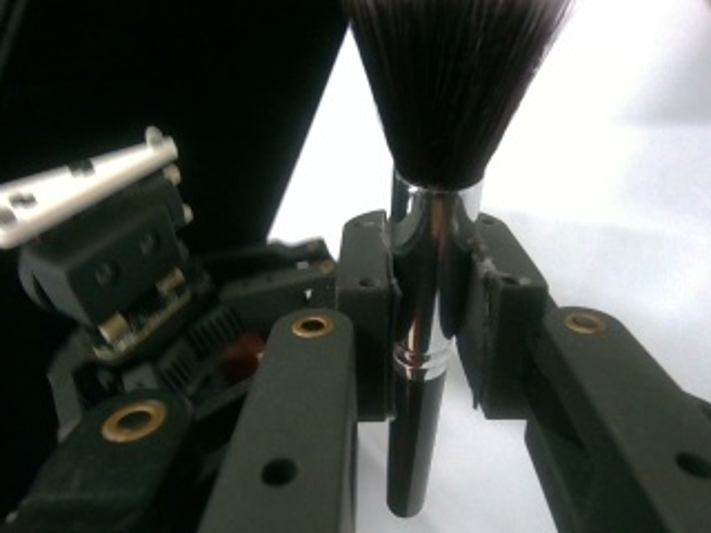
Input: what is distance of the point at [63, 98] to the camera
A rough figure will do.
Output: Looks like 78cm.
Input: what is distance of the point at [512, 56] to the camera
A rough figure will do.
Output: Looks like 7cm.
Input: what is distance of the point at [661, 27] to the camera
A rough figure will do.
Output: Looks like 19cm.
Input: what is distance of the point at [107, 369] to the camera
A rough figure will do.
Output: Looks like 17cm.
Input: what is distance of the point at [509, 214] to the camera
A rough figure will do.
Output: Looks like 23cm.
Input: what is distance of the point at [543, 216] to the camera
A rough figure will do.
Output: Looks like 21cm.
